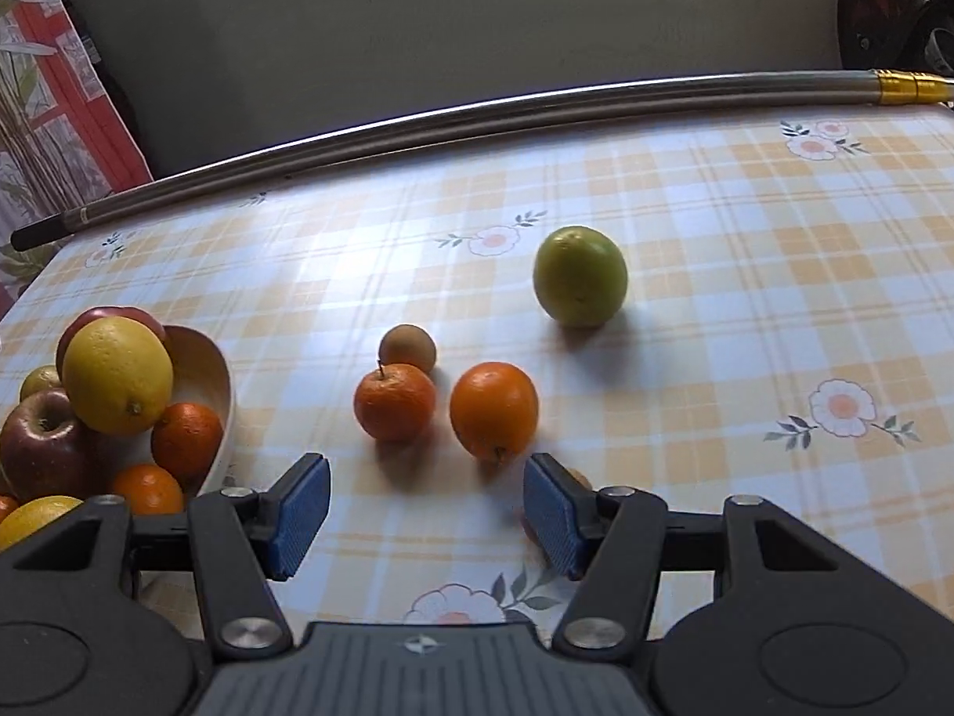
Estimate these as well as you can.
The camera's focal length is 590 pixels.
**depth from camera for the green fruit located at (x=579, y=265)
(1) 35.2 centimetres
(2) 24.9 centimetres**
2

**Estimate the green fruit located at (x=579, y=265)'s real width, not how big it looks in the image.
(1) 4.4 centimetres
(2) 6.2 centimetres**
1

**Depth estimate for the lemon located at (x=118, y=371), please.
(1) 23.4 centimetres
(2) 12.8 centimetres**
1

